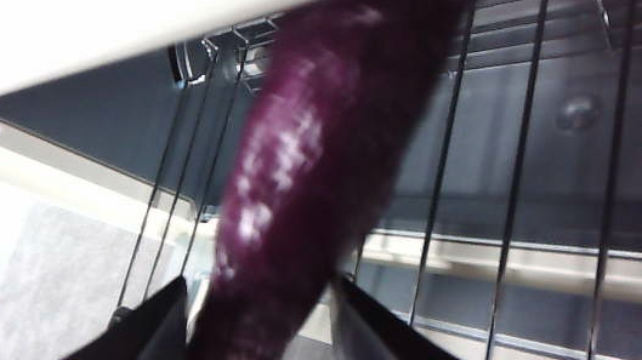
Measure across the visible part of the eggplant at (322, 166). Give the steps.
Actual size ≈ 3.0 cm
Edge pixels: (243, 134), (388, 194)
Size in the image = √((388 - 243)² + (194 - 134)²) = 157 px
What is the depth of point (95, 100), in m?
0.273
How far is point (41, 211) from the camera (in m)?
0.576
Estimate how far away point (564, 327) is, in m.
0.196
